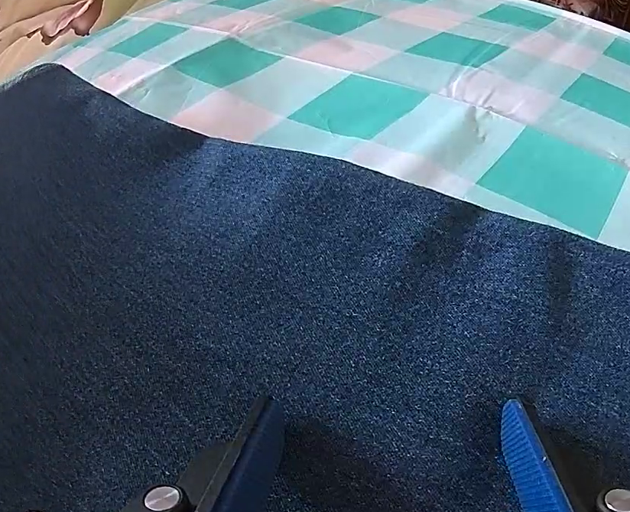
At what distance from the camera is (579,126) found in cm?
22.3

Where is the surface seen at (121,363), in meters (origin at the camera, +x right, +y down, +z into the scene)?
(-0.064, 0.033, 0.142)

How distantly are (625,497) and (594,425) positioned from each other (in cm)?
4.9

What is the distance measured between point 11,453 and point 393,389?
127 mm

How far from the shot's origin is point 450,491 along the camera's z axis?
0.10m

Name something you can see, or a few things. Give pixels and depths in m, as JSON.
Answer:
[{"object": "teal-and-white checked sheet", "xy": [390, 40], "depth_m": 0.323}]

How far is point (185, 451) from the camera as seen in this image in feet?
0.40

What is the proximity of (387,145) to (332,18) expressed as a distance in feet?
0.68

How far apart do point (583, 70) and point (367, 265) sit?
0.25 m

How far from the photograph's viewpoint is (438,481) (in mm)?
106

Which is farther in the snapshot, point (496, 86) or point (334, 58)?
point (334, 58)

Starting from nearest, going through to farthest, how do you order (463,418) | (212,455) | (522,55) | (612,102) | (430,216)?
1. (212,455)
2. (463,418)
3. (430,216)
4. (612,102)
5. (522,55)

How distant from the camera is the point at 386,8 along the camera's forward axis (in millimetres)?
382

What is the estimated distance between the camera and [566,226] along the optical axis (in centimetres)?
17.2

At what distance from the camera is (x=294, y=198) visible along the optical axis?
7.03 inches

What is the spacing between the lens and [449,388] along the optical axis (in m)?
0.12

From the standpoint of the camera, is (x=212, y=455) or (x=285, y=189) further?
(x=285, y=189)

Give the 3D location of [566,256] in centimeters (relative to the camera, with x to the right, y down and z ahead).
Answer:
(8.4, -0.1, 14.3)
